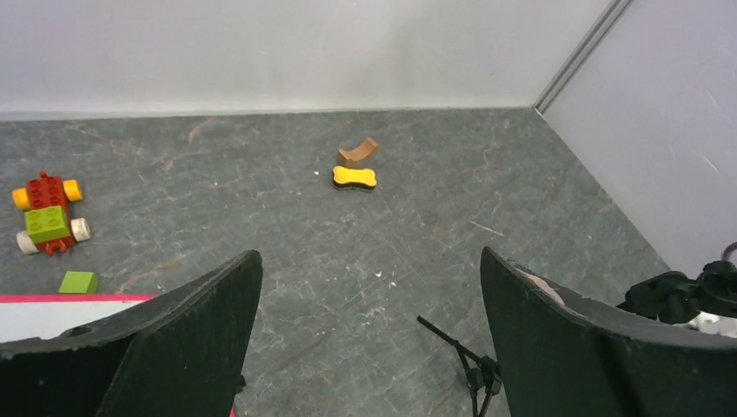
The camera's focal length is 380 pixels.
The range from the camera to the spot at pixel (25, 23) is 18.5 in.
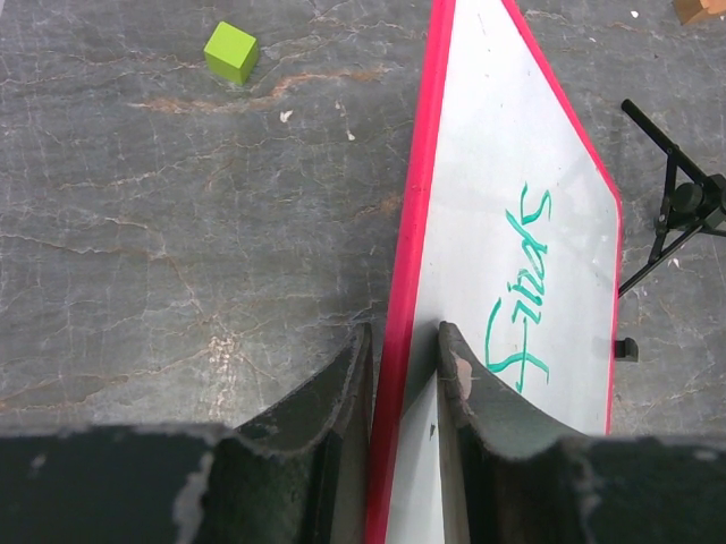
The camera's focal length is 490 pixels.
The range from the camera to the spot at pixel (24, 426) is 12.0 in.
